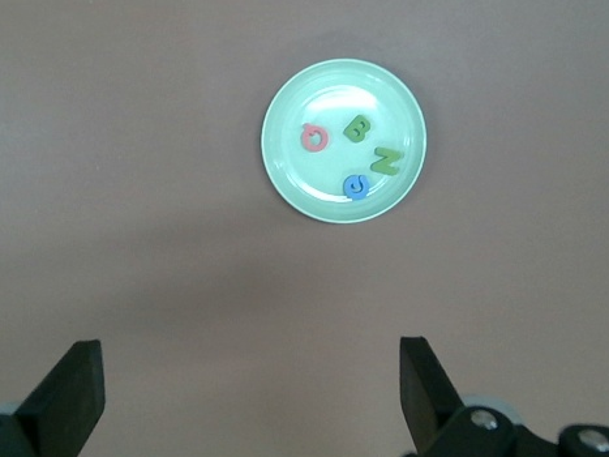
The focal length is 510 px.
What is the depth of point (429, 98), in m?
0.62
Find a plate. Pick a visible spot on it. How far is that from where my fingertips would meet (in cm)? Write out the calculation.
Where the fingertips would meet: pixel (251, 347), depth ≈ 16.4 cm
Plate: pixel (343, 129), depth ≈ 62.8 cm
Ahead = object depth - fingertip depth = 62.8 - 16.4 = 46.4 cm
Right of the fingertips ≈ 8.4 cm
Down from the fingertips ≈ -10.2 cm
Straight-line distance = sqrt(ahead^2 + right^2 + down^2) = sqrt(46.4^2 + 8.4^2 + (-10.2)^2) = 48.2 cm
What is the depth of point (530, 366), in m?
0.64
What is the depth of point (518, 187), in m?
0.62
